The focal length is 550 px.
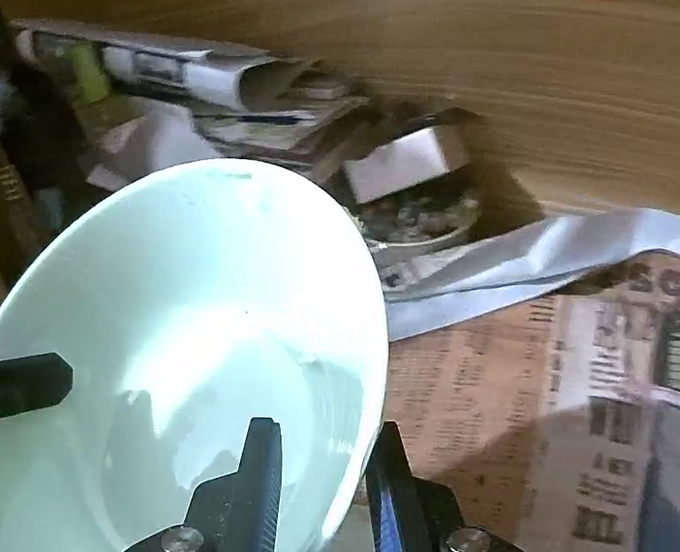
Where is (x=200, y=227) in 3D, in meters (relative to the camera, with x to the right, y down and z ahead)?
(-0.044, -0.015, 0.168)

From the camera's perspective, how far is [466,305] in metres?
0.360

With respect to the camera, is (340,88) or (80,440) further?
(340,88)

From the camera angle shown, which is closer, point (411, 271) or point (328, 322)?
point (328, 322)

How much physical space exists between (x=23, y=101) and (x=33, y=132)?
0.84 inches

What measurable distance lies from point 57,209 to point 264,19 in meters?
0.234

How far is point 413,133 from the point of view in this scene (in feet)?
1.190

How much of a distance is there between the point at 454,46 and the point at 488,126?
0.218ft

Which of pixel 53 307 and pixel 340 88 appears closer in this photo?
pixel 53 307

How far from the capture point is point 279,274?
0.162 meters

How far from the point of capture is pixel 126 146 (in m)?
0.334

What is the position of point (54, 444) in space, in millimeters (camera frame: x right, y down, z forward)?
(-95, 55, 158)

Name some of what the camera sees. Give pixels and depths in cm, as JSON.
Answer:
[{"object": "newspaper-lined shelf floor", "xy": [642, 427], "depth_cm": 27.0}]

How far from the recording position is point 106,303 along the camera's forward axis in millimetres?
176

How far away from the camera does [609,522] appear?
0.227 m

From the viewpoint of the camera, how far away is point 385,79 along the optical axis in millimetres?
412

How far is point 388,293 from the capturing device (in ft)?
1.203
